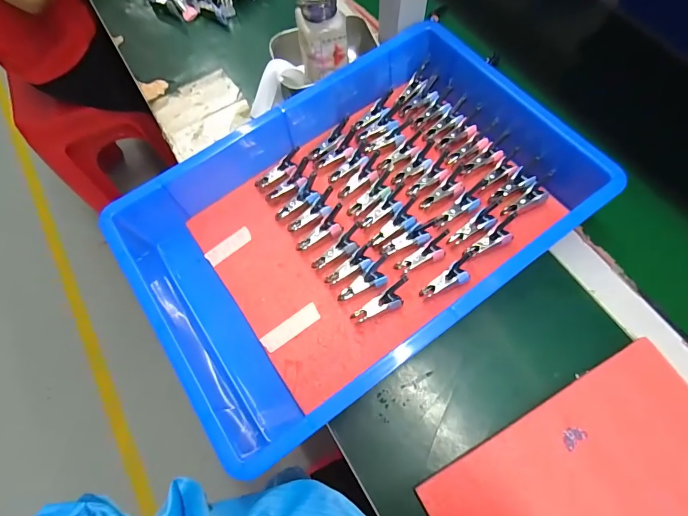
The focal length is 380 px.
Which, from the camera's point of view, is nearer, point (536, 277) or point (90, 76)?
point (536, 277)

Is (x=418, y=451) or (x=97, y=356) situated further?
(x=97, y=356)

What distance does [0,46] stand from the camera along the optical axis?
2.318 ft

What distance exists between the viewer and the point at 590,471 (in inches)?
12.93

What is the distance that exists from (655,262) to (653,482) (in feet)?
0.918

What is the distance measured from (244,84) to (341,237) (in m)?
0.337

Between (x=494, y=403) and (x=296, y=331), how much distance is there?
21.1cm

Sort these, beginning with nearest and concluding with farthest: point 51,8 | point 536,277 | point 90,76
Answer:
1. point 536,277
2. point 51,8
3. point 90,76

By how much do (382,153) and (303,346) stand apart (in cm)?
23.6

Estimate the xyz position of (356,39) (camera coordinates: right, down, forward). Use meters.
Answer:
(0.017, -0.300, 0.515)

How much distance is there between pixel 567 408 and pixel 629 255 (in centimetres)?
27.7

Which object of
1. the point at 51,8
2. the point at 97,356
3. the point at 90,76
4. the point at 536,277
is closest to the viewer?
the point at 536,277

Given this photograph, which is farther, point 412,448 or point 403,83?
point 403,83

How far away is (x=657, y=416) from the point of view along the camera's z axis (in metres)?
0.341

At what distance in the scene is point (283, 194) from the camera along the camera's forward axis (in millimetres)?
431

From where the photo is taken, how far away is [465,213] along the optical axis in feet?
1.334

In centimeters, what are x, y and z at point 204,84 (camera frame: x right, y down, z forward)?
(-19.9, -24.7, 53.5)

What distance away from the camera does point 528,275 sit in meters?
0.406

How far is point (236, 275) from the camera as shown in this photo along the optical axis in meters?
0.416

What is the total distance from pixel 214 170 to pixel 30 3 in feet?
1.626

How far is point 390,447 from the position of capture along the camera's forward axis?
0.357 metres

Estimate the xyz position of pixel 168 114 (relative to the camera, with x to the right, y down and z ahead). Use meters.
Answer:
(-0.240, -0.197, 0.514)

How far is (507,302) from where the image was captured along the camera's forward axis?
1.315 feet
